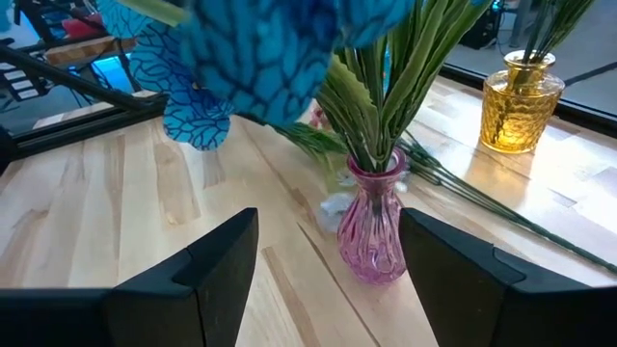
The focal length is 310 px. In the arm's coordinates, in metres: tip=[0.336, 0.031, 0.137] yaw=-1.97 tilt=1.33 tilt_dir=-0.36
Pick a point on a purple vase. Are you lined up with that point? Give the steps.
Purple vase: at (369, 244)
Where the gripper would land, going straight down: below the picture
Error right in the picture ~ 0.017 m
Error up in the picture ~ 0.069 m
Picture right, in the arm's axes = (cos(yaw), sin(yaw)) = (cos(-1.97), sin(-1.97)) = (-0.389, -0.921)
Picture up, in the arm's axes = (-sin(yaw), cos(yaw)) = (0.921, -0.389)
Move = error right * picture right + error up * picture up = 0.017 * (-0.389, -0.921) + 0.069 * (0.921, -0.389) = (0.057, -0.042) m
Goal = tip + move = (0.336, 0.031) + (0.057, -0.042) = (0.393, -0.011) m
Distance to move = sqrt(0.057**2 + (-0.042)**2) = 0.071 m
Lined up (within 0.02 m)? 0.071 >= 0.02, so no
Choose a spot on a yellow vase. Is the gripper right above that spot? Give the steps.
Yellow vase: at (523, 90)
Where the gripper would land, going straight down: below the picture
Error right in the picture ~ 0.204 m
Error up in the picture ~ 0.232 m
Picture right, in the arm's axes = (cos(yaw), sin(yaw)) = (cos(-1.97), sin(-1.97)) = (-0.389, -0.921)
Picture up, in the arm's axes = (-sin(yaw), cos(yaw)) = (0.921, -0.389)
Move = error right * picture right + error up * picture up = 0.204 * (-0.389, -0.921) + 0.232 * (0.921, -0.389) = (0.134, -0.278) m
Goal = tip + move = (0.336, 0.031) + (0.134, -0.278) = (0.470, -0.247) m
Distance to move = sqrt(0.134**2 + (-0.278)**2) = 0.309 m
Lined up (within 0.02 m)? 0.309 >= 0.02, so no
